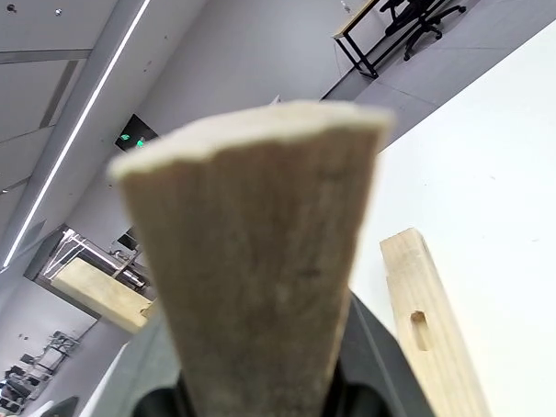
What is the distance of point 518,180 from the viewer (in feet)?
0.759

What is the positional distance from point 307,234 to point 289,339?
2.2 centimetres

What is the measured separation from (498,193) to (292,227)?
0.267m

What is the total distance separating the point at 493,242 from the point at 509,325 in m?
0.068

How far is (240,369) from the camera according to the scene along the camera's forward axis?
54 millimetres

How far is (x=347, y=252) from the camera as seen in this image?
0.045 meters

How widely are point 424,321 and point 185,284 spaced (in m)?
0.203

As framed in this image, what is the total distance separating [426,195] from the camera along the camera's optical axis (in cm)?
30.1

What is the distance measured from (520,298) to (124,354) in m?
0.220

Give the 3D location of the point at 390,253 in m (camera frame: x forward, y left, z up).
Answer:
(0.263, -0.106, -0.042)

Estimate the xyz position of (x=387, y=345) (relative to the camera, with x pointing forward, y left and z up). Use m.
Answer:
(0.062, -0.025, -0.031)

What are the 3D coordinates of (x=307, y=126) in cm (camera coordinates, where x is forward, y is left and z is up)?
(3.9, -0.4, 1.1)

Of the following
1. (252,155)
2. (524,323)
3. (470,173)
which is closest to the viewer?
(252,155)

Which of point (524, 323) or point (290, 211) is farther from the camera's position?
point (524, 323)

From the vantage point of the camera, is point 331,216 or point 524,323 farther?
point 524,323

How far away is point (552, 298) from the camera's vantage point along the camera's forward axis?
0.161 meters

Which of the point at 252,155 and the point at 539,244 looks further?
the point at 539,244

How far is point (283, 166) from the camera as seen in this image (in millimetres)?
39

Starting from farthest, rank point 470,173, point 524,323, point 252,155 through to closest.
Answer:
point 470,173
point 524,323
point 252,155

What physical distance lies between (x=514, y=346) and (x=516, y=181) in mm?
138

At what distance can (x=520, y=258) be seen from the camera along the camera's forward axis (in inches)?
7.50

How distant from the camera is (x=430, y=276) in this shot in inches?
8.44

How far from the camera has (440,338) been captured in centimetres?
17.5
